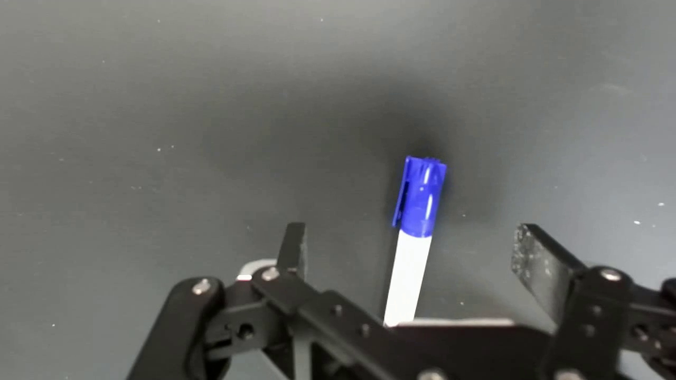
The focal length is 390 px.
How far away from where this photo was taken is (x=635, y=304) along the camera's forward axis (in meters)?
0.11

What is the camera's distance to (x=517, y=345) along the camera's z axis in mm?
89

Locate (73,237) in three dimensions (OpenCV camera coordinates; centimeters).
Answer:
(-15.2, 2.6, 22.1)

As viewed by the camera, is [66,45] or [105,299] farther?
[105,299]

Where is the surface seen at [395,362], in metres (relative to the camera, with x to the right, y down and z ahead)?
(0.010, 0.032, 0.073)

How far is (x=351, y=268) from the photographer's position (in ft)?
0.71

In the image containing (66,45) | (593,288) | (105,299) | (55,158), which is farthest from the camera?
(105,299)

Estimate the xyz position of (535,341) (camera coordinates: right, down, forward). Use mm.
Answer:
(45, 35, 90)

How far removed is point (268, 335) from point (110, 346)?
19.1 centimetres

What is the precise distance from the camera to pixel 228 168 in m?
0.20

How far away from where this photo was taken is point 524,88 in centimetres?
17.5

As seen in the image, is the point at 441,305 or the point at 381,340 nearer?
the point at 381,340

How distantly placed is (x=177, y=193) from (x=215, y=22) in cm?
8.9

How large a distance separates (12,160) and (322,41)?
0.581 ft

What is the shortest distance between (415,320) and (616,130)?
140 mm

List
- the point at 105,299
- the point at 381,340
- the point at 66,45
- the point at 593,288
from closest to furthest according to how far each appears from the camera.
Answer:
1. the point at 381,340
2. the point at 593,288
3. the point at 66,45
4. the point at 105,299

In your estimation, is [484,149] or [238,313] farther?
[484,149]

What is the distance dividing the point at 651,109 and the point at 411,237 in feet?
0.40

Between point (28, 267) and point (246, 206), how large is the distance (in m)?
0.14

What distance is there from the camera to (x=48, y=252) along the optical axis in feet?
0.74

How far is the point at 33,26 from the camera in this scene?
18.1 cm

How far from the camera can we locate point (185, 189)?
205 mm

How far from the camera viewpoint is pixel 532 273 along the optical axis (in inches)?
5.75
